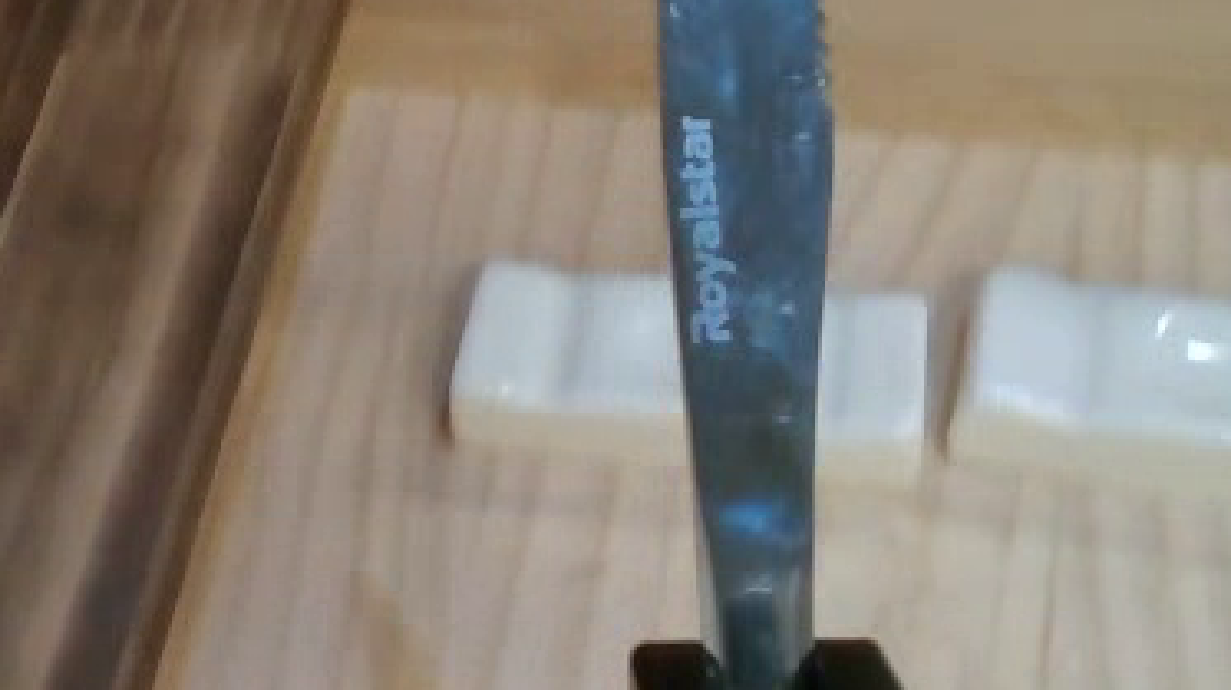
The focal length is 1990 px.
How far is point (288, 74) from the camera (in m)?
0.388
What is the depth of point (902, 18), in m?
0.470
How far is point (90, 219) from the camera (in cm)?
37.6
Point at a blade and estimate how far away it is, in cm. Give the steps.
Pixel: (734, 219)
Opposite edges: (669, 184), (830, 171)
Size in pixels = sqrt((830 - 669)**2 + (184 - 171)**2) = 162 px
Actual size ~ 1.4 cm
Distance from the camera = focal length * actual size / size in pixels = 1990 * 1.4 / 162 = 17.2 cm
